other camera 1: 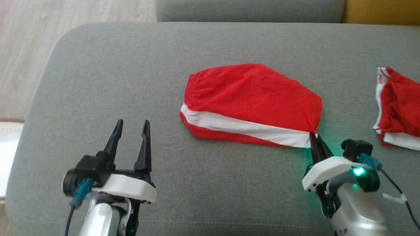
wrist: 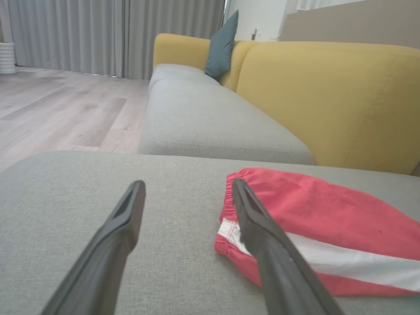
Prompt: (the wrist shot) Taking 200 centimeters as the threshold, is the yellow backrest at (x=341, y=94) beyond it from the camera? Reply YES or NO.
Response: NO

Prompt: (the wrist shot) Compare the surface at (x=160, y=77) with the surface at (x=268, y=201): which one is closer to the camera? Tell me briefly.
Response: the surface at (x=268, y=201)

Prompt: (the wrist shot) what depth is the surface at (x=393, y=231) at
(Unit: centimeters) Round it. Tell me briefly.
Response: Somewhere near 29 centimeters.

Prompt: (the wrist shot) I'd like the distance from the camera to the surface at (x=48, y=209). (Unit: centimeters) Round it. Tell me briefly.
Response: The camera is 26 centimeters from the surface at (x=48, y=209).

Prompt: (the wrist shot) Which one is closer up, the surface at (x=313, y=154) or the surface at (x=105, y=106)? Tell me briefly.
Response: The surface at (x=313, y=154) is the nearer one.

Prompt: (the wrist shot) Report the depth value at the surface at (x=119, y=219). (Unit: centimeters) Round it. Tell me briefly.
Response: 8 centimeters or so.

